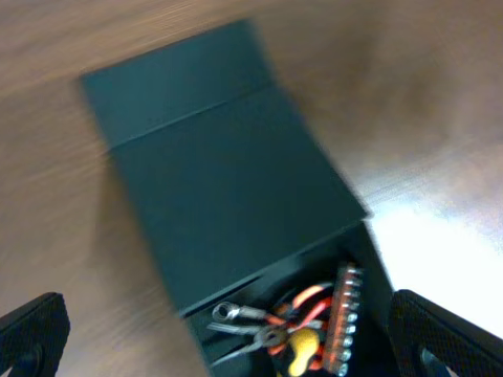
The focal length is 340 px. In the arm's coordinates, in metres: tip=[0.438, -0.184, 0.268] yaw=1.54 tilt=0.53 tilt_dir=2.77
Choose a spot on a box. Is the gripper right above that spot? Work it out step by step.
Box: pixel (252, 214)
Spot straight below the gripper: (182, 236)
Gap right in the picture ≈ 0.064 m
Gap up in the picture ≈ 0.021 m
Picture right, in the arm's axes = (cos(yaw), sin(yaw)) = (cos(1.54), sin(1.54)) = (0.031, 1.000)
Picture up, in the arm's axes = (-sin(yaw), cos(yaw)) = (-1.000, 0.031)
Move = gap right × picture right + gap up × picture up = 0.064 × (0.031, 1.000) + 0.021 × (-1.000, 0.031) = (-0.019, 0.065) m
Goal = tip + move = (0.438, -0.184) + (-0.019, 0.065) = (0.419, -0.119) m
Length of the move = √((-0.019)² + 0.065²) = 0.068 m
Lined up (within 0.02 m)? 0.068 ≥ 0.02, so no
